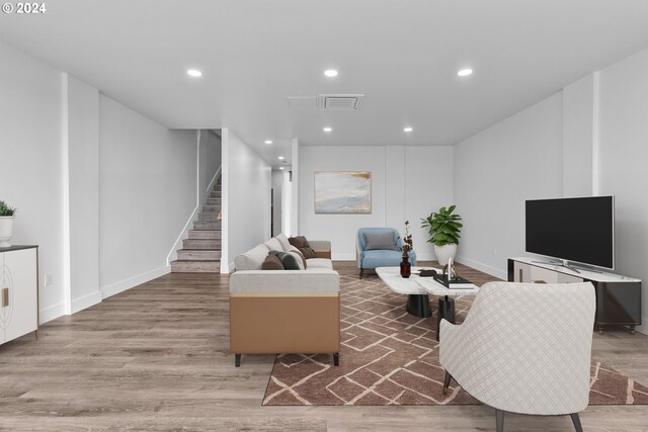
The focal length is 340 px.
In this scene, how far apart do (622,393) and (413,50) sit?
3192 mm

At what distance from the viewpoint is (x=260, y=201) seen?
9.73 meters

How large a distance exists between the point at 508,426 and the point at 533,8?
2954 mm

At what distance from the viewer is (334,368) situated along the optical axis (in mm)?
2637

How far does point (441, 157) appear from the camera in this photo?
8.33 meters

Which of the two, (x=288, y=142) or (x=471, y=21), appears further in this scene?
(x=288, y=142)

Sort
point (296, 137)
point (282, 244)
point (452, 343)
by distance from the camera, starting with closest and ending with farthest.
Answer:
1. point (452, 343)
2. point (282, 244)
3. point (296, 137)

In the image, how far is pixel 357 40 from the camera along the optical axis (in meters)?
3.16

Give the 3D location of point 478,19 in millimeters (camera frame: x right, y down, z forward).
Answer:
(1266, -1611, 2809)

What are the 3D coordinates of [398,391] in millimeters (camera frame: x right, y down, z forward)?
(503, 1185, 2316)

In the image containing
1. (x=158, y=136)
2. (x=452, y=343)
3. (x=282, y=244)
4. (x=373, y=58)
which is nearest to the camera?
(x=452, y=343)

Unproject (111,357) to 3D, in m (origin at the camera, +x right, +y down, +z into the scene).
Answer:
(-1.76, 1.18, 2.84)

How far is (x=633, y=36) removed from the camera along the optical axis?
312 centimetres

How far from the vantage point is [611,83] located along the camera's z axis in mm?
3766

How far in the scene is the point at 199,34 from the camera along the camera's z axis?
3.06 m

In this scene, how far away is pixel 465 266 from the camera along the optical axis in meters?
7.33

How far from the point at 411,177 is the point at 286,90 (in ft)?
15.5

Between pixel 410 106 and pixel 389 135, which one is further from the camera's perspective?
pixel 389 135

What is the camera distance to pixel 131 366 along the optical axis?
8.77 feet

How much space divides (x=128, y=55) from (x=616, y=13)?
14.4 feet

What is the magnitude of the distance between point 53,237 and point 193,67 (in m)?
2.47

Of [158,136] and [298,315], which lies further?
[158,136]

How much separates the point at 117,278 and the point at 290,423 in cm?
425
